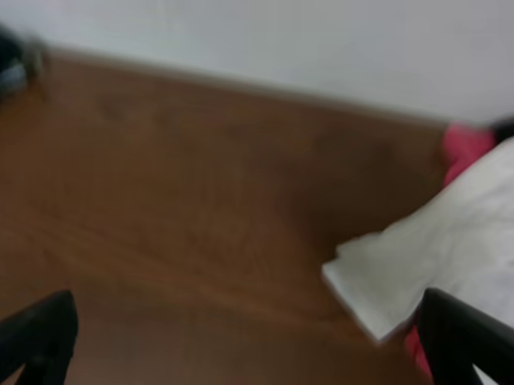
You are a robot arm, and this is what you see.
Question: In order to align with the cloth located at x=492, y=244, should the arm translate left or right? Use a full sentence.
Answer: To center on the cloth located at x=492, y=244, the arm must translate right.

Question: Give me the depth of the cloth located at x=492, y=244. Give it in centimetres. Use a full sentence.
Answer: Relative to the camera, the cloth located at x=492, y=244 sits at a depth of 39.7 centimeters.

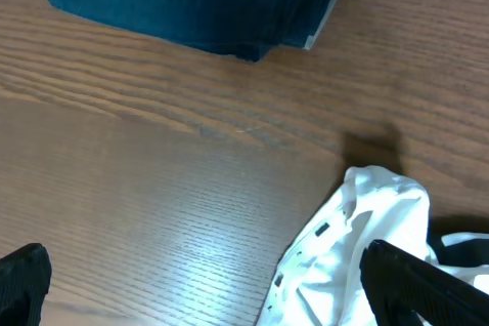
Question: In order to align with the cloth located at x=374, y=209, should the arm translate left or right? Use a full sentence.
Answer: To center on the cloth located at x=374, y=209, the arm must translate right.

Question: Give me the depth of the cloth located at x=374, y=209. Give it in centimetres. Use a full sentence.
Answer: Relative to the camera, the cloth located at x=374, y=209 sits at a depth of 23.4 centimeters.

